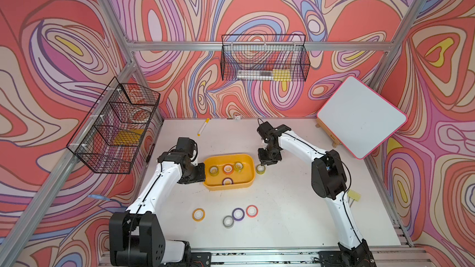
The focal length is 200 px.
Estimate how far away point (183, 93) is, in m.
1.124
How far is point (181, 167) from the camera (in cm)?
59.9
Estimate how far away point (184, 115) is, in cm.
124.8
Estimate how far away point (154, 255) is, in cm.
42.3
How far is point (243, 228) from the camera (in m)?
0.837
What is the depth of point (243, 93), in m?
1.136
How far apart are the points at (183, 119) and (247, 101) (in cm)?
42.1
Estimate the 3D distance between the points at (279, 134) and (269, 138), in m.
0.047
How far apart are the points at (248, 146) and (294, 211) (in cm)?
39.8
